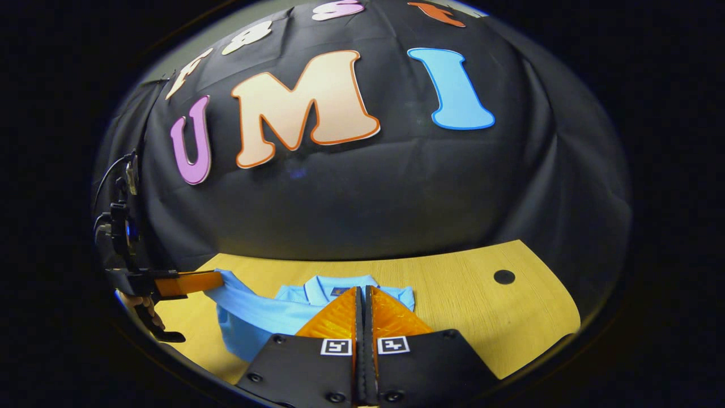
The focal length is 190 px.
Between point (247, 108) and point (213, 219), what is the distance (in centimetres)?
36.6

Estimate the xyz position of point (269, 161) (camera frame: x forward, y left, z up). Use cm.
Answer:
(37.0, 21.7, 12.5)

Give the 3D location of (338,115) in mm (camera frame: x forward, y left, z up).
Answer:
(336, 51, 225)

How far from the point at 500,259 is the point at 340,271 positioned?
415 mm

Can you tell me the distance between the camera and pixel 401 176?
0.378 metres

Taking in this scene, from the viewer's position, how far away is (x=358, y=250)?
1.501 ft

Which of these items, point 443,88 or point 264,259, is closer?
point 443,88

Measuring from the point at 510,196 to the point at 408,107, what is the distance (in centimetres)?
38.6

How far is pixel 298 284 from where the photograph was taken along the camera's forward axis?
0.395 m

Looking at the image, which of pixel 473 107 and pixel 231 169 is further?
pixel 231 169

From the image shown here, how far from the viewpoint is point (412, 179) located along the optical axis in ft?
1.245

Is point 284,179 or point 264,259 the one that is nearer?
point 284,179

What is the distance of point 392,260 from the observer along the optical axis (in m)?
0.446

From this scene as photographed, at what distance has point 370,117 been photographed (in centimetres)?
33.7

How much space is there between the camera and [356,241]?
1.461 feet

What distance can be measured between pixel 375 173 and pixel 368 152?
0.053 m

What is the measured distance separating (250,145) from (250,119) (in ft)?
0.253

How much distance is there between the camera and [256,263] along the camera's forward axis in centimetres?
47.9

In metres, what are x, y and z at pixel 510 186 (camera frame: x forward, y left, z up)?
(0.374, -0.409, 0.069)

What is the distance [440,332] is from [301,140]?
413mm

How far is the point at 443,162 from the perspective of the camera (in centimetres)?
36.1
